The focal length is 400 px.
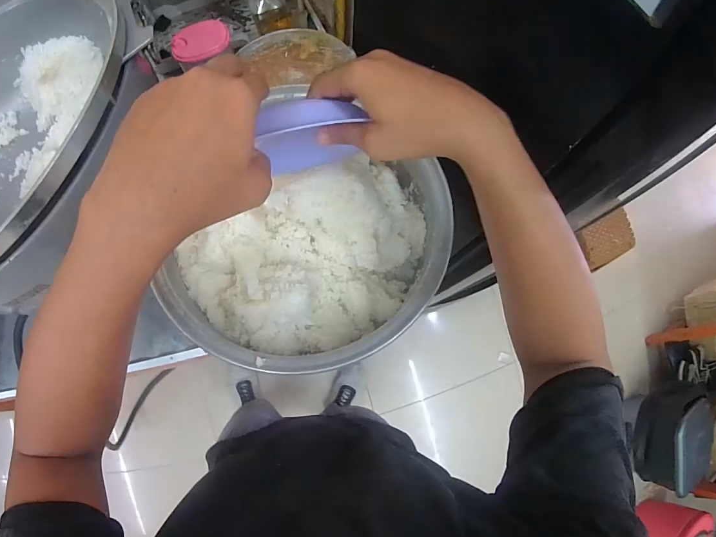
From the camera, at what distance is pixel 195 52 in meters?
0.57

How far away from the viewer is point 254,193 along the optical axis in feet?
0.68

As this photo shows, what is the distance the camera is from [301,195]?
0.44 metres

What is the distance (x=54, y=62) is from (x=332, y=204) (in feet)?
1.67

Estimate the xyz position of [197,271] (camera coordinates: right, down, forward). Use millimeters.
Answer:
(-197, 4, 463)

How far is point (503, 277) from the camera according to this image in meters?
0.30

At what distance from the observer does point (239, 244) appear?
0.45 metres

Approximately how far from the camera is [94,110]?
28.1 cm

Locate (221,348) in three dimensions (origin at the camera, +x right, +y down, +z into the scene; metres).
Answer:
(-0.134, 0.081, 0.375)

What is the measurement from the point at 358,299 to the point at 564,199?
35.25 inches

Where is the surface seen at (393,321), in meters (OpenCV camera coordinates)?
(0.037, 0.054, 0.407)

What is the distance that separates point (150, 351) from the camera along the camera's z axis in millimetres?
597

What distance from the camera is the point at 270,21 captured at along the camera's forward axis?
647 millimetres

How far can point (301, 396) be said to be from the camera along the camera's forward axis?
1441 millimetres
